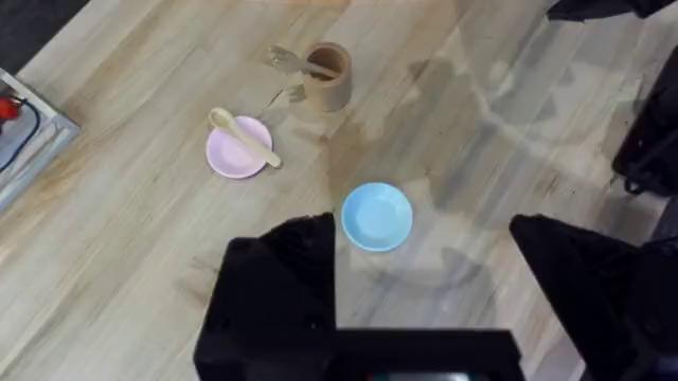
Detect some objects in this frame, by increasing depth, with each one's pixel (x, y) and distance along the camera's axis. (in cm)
1. light blue plate: [377, 217]; 43.6 cm
2. brown wooden cup: [326, 94]; 44.2 cm
3. pink plate: [226, 155]; 46.7 cm
4. wooden spoon: [220, 119]; 46.8 cm

